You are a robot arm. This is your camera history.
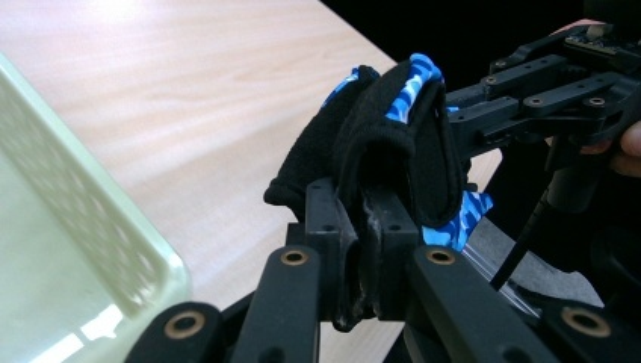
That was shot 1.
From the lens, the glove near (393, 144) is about 3.6 inches away.
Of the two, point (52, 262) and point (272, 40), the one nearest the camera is point (52, 262).
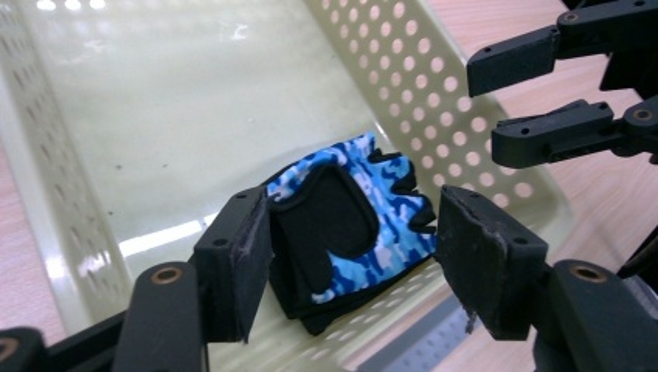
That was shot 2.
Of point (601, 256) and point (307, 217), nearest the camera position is point (307, 217).
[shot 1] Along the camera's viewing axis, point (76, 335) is 6.1 inches out.
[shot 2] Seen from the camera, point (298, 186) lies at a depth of 7.1 inches.
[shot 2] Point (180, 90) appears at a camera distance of 8.3 inches.
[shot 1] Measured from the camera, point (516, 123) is 5.8 inches away.
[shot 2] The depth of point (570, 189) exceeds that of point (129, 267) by 6.5 inches.
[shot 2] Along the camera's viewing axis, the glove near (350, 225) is 7.5 inches out.
